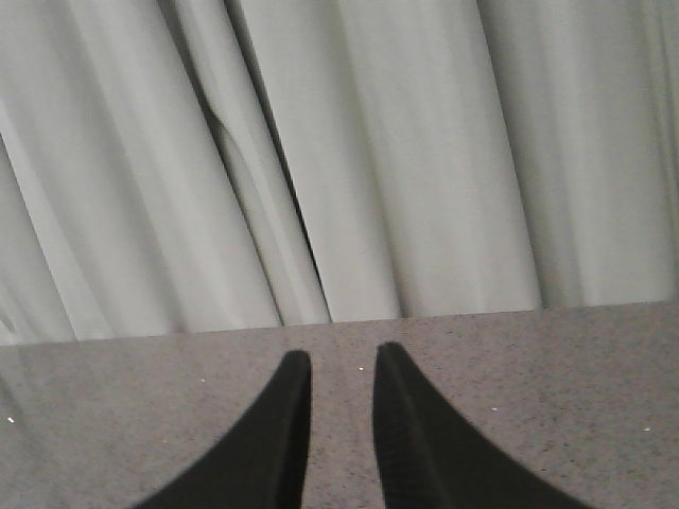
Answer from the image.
- What's the straight distance from the curtain @ 372,160 over to point 433,154, in centimetres? Round it. Format: JSON
- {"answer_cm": 7}
- How much more remote from the camera is the curtain @ 372,160 than point 441,454, in centimetres? Round it. Format: JSON
- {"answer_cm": 55}
- does point 101,50 sit closer to the lens than point 423,418 does
Format: JSON
- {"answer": false}
- At what distance from the camera does point 433,154 appear, in centimetres? Round it. Format: JSON
- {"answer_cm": 59}
- Quick one: point 206,256 or point 498,410, which is farther out from the camera? Format: JSON
- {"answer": "point 206,256"}
